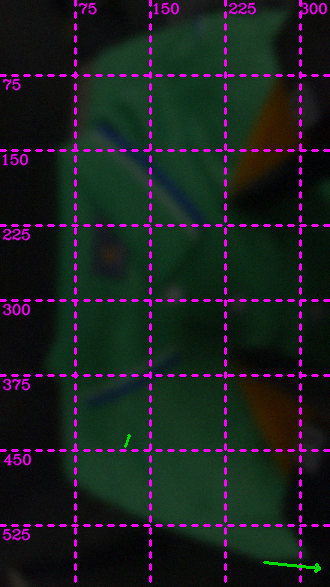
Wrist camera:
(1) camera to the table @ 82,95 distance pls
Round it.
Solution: 0.21 metres
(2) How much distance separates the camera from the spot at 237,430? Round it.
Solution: 0.16 metres
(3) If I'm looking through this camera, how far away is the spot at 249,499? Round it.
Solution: 0.15 metres
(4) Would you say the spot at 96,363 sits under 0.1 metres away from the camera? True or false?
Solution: False
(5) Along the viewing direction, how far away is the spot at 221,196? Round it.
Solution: 0.15 metres
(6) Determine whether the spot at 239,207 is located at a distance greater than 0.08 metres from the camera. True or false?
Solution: True
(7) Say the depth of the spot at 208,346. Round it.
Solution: 0.17 metres
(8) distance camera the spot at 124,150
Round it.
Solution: 0.16 metres
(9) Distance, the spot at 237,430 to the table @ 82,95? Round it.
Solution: 0.29 metres
